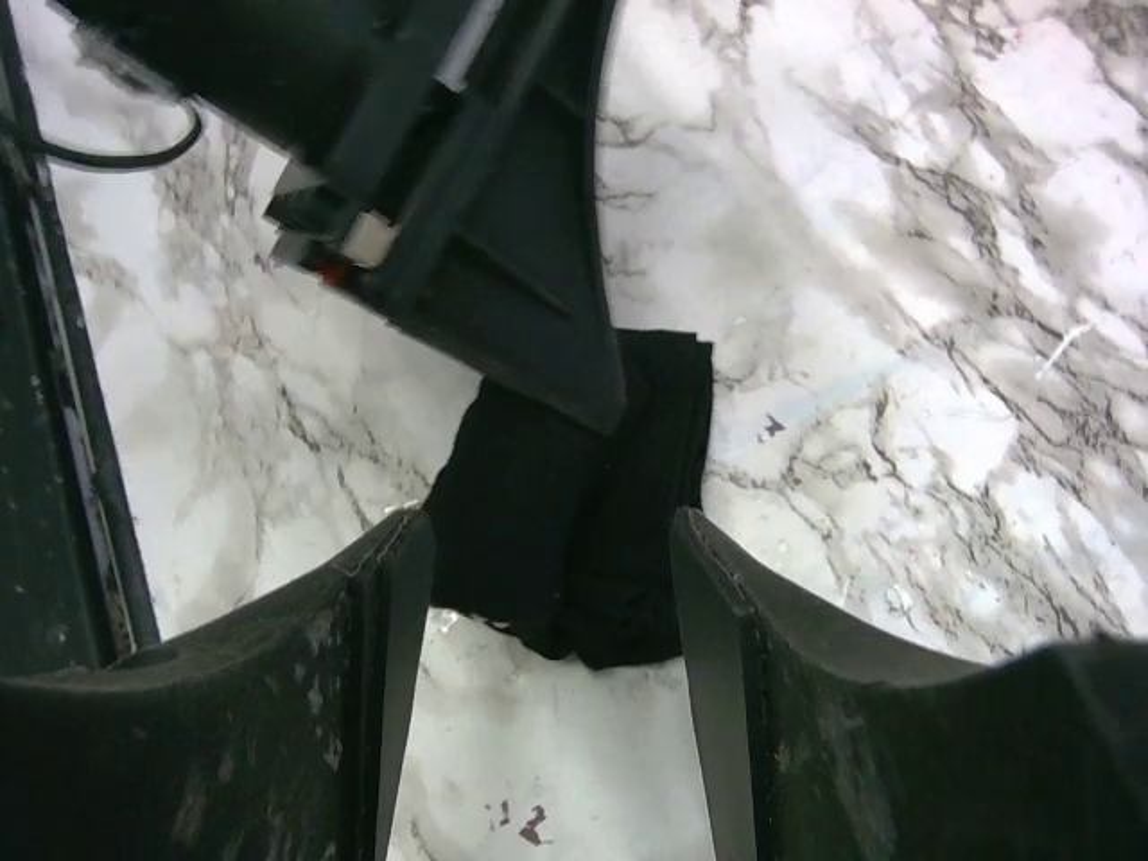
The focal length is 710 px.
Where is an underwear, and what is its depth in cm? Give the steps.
Location: (574, 521)
Edge pixels: (438, 474), (682, 506)
Size in the image = √((682 - 438)² + (506 - 474)²) = 246 px
True size ≈ 7.0 cm
Depth = focal length × true size / size in the image = 710 × 7.0 / 246 = 20.2 cm
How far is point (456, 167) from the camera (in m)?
0.14
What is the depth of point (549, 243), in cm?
17.2
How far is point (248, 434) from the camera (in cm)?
24.9
